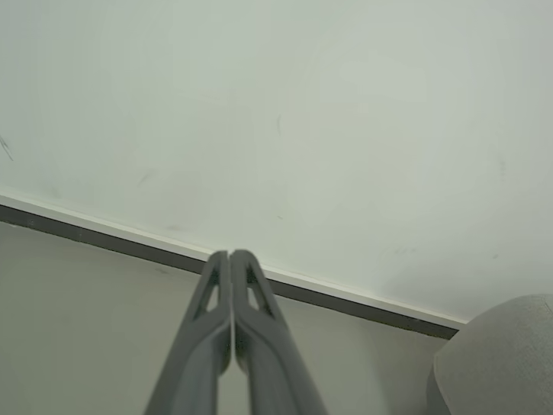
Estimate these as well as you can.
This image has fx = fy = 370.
Looking through the camera, the surface at (170, 227) is about 29.5 inches away.
From the look of it, the surface at (163, 81) is 24.0 inches from the camera.
The distance from the camera to the surface at (355, 281) is 34.0 inches.
The surface at (198, 213) is at a depth of 29.1 inches.
